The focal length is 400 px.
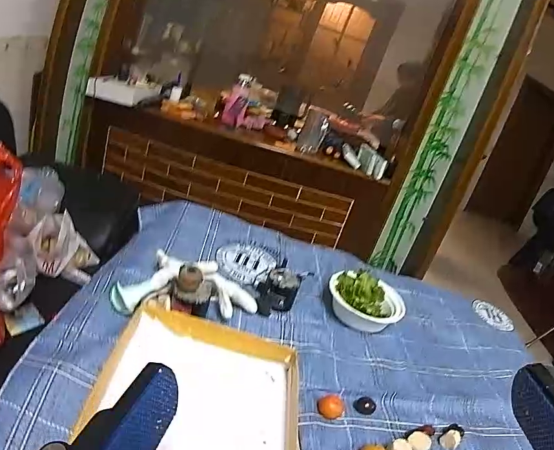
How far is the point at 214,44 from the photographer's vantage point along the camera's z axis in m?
1.412

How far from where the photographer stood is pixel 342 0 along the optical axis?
1289 mm

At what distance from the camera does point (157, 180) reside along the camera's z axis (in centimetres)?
141.1

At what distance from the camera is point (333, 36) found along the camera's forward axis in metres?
1.347

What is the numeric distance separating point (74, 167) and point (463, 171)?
146.0cm

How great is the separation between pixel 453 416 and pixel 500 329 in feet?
1.215

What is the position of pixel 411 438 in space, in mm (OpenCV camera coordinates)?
(166, 278, 439)

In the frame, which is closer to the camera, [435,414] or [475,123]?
[435,414]

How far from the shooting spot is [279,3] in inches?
52.09

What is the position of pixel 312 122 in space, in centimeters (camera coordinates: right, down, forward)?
(11.5, -35.5, 134.8)

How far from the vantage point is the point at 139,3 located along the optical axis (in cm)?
133.3

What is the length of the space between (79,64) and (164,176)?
25.92 inches

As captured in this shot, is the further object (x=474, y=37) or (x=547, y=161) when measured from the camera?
(x=547, y=161)

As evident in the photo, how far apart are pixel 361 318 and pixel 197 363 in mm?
293

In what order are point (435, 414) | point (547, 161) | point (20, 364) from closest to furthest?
point (20, 364) → point (435, 414) → point (547, 161)

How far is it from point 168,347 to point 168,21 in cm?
134.8

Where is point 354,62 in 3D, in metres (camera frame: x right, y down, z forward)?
(0.268, -0.608, 1.375)

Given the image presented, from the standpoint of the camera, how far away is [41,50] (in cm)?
146.1

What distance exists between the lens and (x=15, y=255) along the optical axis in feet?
2.713

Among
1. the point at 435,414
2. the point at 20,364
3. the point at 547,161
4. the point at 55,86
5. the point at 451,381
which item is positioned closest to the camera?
the point at 20,364

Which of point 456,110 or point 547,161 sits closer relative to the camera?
point 456,110

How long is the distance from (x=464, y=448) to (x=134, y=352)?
0.485 meters

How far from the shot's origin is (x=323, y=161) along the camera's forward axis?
1.362m
